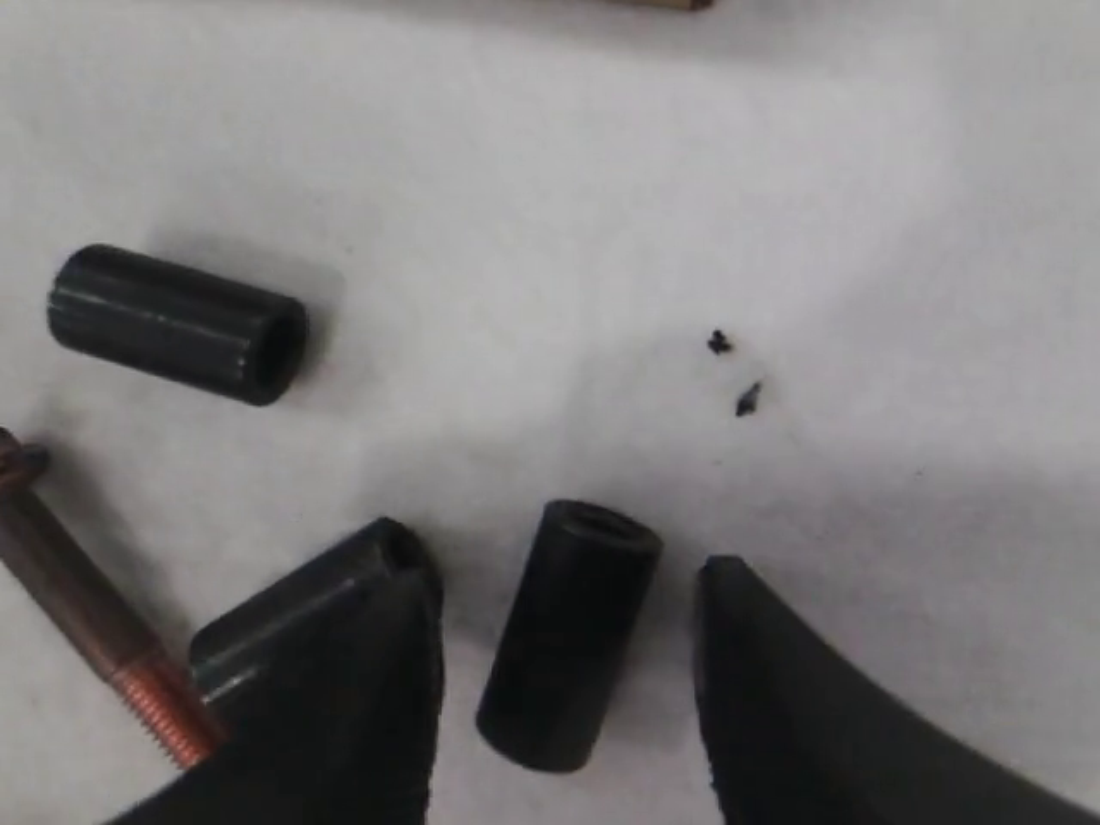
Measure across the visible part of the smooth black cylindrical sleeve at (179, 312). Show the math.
Real size ~ 1.7 cm
Edge pixels: (161, 375), (193, 268)
Size in pixels = sqrt((193 - 161)**2 + (375 - 268)**2) = 112 px
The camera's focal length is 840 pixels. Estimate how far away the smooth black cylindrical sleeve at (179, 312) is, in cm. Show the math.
Depth = focal length * real size / size in pixels = 840 * 1.7 / 112 = 12.8 cm
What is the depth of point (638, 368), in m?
0.128
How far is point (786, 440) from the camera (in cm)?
12.5
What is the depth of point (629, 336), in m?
0.128
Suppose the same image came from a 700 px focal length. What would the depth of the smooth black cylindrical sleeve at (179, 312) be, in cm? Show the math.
Depth = focal length * real size / size in pixels = 700 * 1.7 / 112 = 10.6 cm
